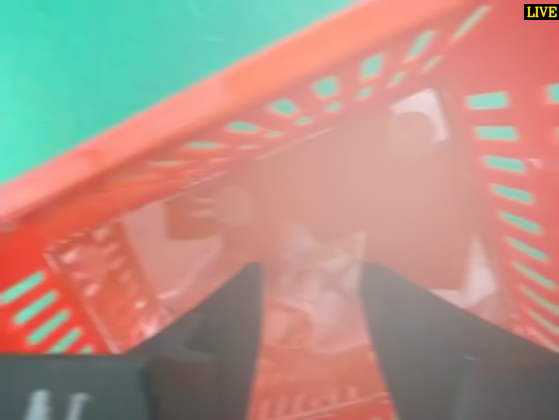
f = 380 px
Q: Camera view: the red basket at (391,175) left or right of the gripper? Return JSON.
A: {"result": "right"}
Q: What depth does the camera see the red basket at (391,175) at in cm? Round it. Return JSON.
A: {"result_cm": 11}
